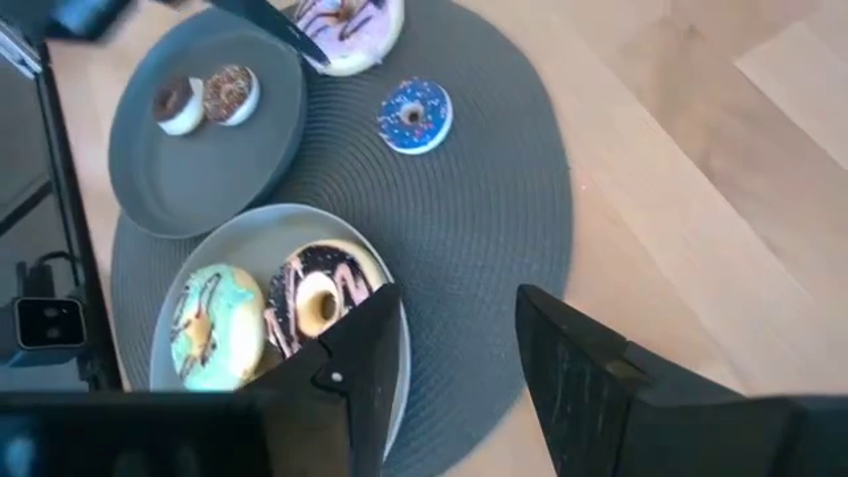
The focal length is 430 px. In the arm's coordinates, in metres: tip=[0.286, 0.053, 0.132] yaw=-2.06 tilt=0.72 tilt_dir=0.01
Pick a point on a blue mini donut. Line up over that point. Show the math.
Blue mini donut: pixel (416, 111)
Spot straight below the gripper: (543, 333)
Error right in the picture ≈ -0.068 m
Error up in the picture ≈ 0.141 m
Picture right, in the arm's axes = (cos(yaw), sin(yaw)) = (cos(-2.06), sin(-2.06)) = (-0.470, -0.883)
Picture up, in the arm's axes = (-sin(yaw), cos(yaw)) = (0.883, -0.470)
Move = error right × picture right + error up × picture up = -0.068 × (-0.470, -0.883) + 0.141 × (0.883, -0.470) = (0.156, -0.006) m
Target = tip + move = (0.286, 0.053) + (0.156, -0.006) = (0.442, 0.047) m
Length of the move = √(0.156² + (-0.006)²) = 0.156 m
Lined up to begin with (within 0.02 m)? 0.156 ≥ 0.02, so no
